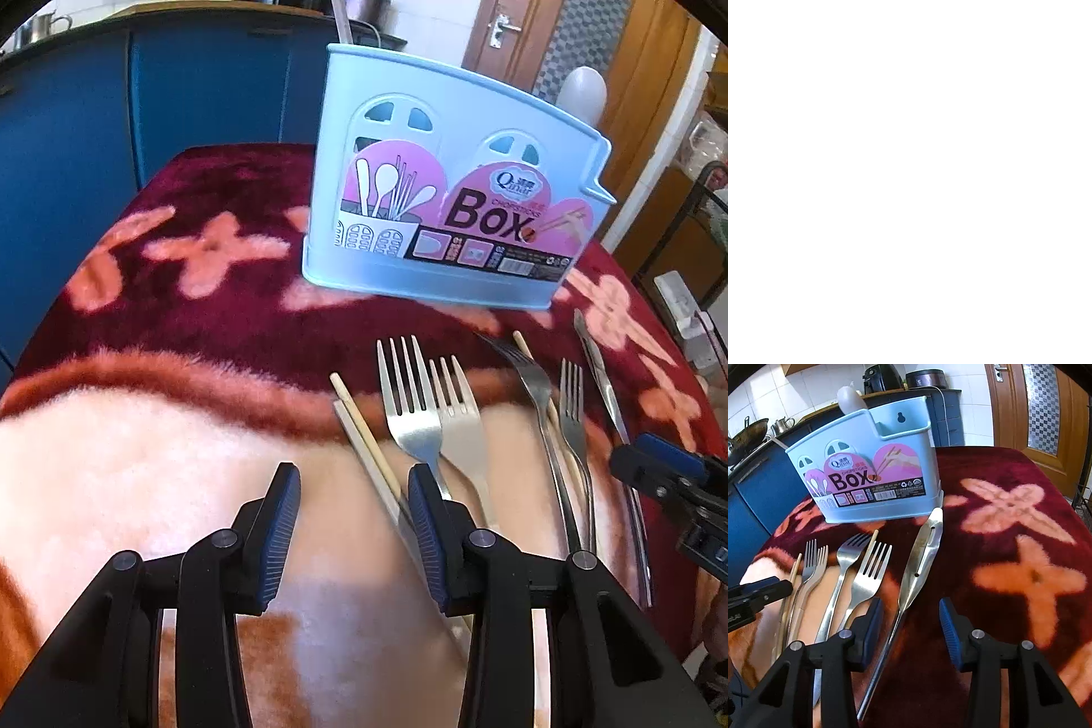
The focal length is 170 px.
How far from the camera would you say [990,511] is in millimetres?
189

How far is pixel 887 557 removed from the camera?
15.2 cm

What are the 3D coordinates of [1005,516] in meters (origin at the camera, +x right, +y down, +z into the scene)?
(0.112, -0.037, 0.178)

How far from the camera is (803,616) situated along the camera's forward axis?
0.14 meters

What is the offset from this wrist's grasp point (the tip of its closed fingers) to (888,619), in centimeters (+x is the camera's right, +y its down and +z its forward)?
(-1.7, 1.0, -0.6)

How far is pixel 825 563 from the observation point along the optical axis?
0.565ft

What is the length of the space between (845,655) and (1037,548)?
17.2 centimetres

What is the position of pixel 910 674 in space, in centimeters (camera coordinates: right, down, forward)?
(0.0, 8.3, 9.0)

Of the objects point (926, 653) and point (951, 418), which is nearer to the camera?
point (926, 653)

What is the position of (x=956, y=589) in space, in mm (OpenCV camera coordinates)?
(36, 33, 126)

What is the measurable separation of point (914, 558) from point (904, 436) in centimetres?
11.7

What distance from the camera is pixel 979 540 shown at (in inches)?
6.17

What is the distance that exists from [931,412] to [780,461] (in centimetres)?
97.9

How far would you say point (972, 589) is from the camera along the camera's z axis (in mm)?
122

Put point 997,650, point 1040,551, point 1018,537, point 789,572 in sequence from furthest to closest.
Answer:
point 789,572 → point 1018,537 → point 1040,551 → point 997,650

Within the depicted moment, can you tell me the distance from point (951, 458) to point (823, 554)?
0.30m

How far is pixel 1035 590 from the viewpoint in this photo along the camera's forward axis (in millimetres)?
105

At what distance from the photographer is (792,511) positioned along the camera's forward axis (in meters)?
0.35

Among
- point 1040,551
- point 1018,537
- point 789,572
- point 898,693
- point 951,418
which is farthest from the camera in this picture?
point 951,418

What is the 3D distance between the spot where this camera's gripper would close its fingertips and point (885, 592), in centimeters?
2.5

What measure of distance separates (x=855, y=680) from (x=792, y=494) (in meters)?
0.73

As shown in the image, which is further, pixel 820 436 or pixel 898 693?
pixel 820 436

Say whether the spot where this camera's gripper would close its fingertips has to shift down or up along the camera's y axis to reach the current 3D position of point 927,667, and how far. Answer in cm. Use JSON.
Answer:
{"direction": "down", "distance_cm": 3.3}

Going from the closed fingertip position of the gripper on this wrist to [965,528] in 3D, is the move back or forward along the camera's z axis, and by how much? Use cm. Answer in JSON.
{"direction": "forward", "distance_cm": 4.9}

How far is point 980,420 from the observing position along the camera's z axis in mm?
1078

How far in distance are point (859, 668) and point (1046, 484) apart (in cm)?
33.9

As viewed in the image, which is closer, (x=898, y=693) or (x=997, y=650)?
(x=997, y=650)
